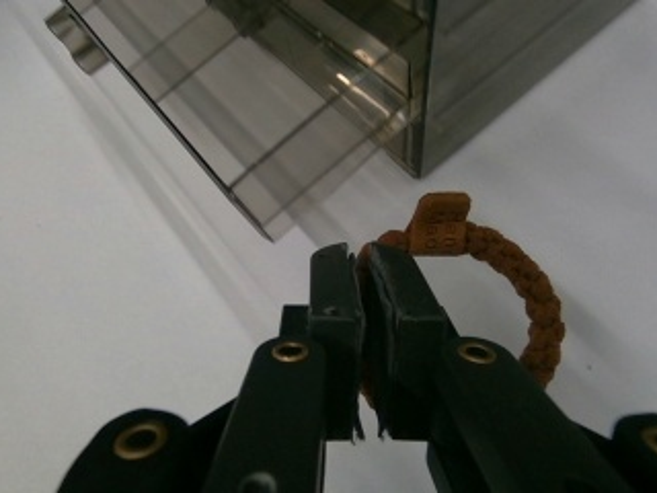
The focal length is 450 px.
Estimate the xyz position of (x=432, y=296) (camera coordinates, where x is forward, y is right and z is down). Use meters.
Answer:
(0.076, 0.017, 0.008)

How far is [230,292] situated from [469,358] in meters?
0.120

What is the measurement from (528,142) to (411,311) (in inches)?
5.31

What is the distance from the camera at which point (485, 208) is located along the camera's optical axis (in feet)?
0.557

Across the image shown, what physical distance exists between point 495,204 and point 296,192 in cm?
8.1

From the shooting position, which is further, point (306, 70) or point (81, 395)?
point (306, 70)

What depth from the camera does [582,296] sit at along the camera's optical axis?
0.502 feet

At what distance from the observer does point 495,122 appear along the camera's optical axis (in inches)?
7.22

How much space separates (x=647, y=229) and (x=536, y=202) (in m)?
0.037

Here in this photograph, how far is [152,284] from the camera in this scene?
178mm

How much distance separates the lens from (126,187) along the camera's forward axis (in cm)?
19.8

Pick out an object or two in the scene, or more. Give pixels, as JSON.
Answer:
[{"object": "braided orange-brown bracelet", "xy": [534, 298]}]

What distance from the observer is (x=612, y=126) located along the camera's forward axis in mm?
175

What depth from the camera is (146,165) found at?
201 millimetres

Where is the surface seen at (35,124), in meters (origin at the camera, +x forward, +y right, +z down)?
(0.223, -0.151, -0.063)

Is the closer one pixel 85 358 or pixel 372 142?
pixel 372 142

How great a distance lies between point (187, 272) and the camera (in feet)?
0.582

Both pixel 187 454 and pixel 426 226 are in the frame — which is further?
pixel 426 226
